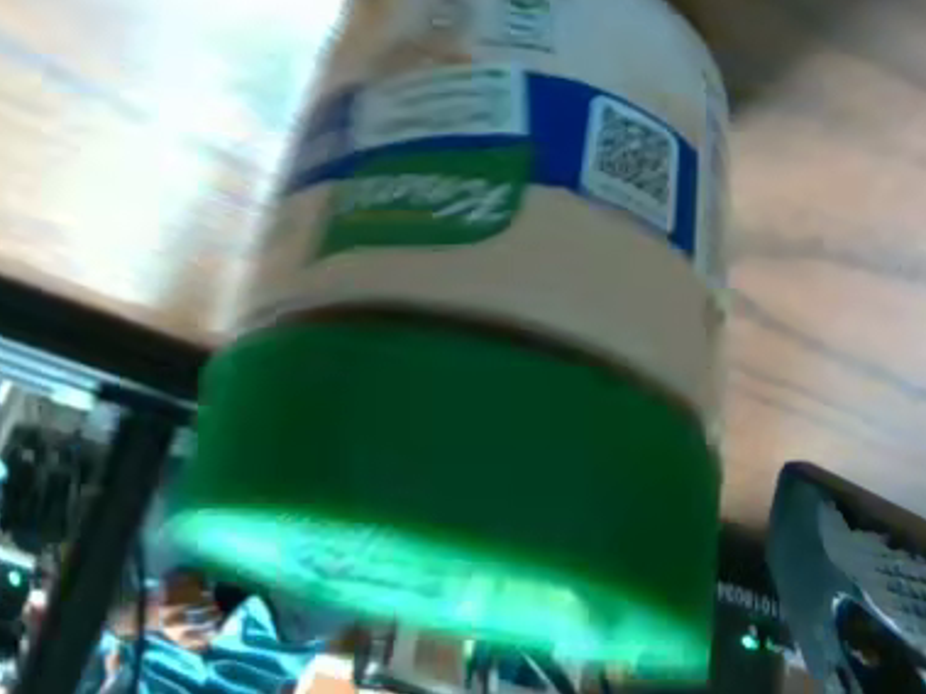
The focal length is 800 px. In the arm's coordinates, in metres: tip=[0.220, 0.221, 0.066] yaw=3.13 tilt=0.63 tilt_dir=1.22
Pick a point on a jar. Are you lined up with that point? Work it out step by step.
Jar: pixel (489, 260)
Where the gripper would land if lowered vertically: (345, 546)
Error right in the image ≈ 0.010 m
Error up in the image ≈ 0.024 m
Image right, in the arm's axes = (cos(yaw), sin(yaw)) = (cos(3.13), sin(3.13)) = (-1.000, 0.012)
Image up, in the arm's axes = (-sin(yaw), cos(yaw)) = (-0.012, -1.000)
Move = error right × image right + error up × image up = 0.010 × (-1.000, 0.012) + 0.024 × (-0.012, -1.000) = (-0.010, -0.024) m
Goal = tip + move = (0.220, 0.221) + (-0.010, -0.024) = (0.210, 0.197) m
Length of the move = √((-0.010)² + (-0.024)²) = 0.026 m
Lined up (within 0.02 m)? 0.026 ≥ 0.02, so no
